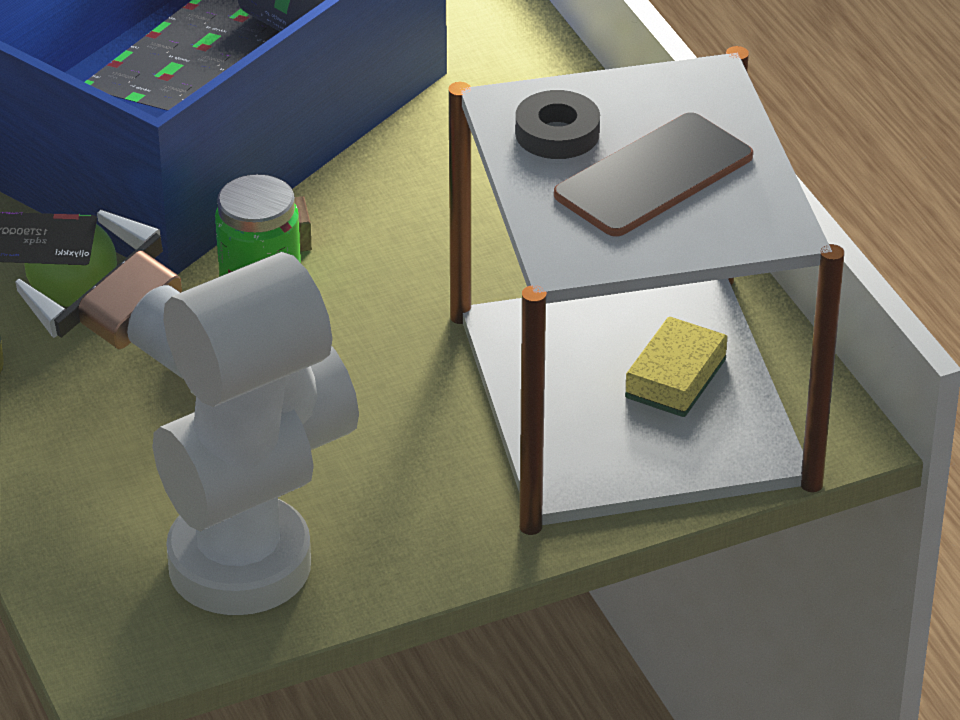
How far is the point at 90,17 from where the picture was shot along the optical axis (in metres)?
3.201

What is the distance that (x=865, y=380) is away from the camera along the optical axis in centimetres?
284.9

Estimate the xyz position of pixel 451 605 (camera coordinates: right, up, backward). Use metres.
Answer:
(-0.023, -0.197, -2.655)

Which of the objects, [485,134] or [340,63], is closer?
[485,134]

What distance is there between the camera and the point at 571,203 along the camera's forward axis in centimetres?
263.6

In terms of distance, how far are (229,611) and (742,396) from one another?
0.494 metres

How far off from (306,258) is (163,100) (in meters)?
0.220

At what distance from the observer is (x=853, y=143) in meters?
4.303

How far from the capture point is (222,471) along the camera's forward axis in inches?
100.70

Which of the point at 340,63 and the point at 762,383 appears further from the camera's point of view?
the point at 340,63

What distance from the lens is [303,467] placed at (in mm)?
2595

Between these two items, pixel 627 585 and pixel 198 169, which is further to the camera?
pixel 627 585

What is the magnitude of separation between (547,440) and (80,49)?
71.4 centimetres

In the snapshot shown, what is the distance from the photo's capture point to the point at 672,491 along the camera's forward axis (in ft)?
8.986

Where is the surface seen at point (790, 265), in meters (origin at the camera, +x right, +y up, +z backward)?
(0.244, 0.074, -2.601)

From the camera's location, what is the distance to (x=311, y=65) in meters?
3.010

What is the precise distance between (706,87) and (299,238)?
0.402 metres
